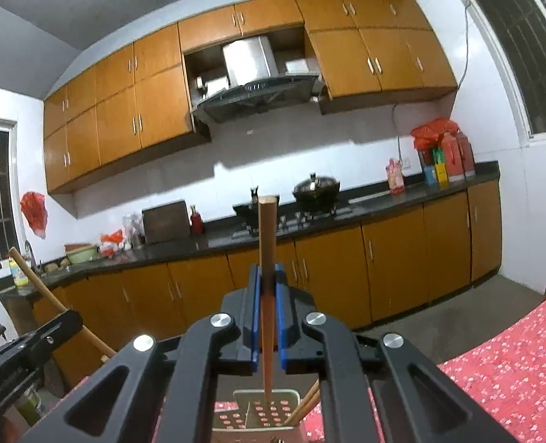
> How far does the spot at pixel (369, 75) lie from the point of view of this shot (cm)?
138.2 centimetres
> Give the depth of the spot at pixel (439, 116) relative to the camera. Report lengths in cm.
172.0 centimetres
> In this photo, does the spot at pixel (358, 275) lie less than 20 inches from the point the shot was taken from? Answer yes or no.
no
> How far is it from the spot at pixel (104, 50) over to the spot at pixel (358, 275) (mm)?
2712 millimetres
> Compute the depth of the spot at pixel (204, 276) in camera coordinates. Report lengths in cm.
138.1 centimetres
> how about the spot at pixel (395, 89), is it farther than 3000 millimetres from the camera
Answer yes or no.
no
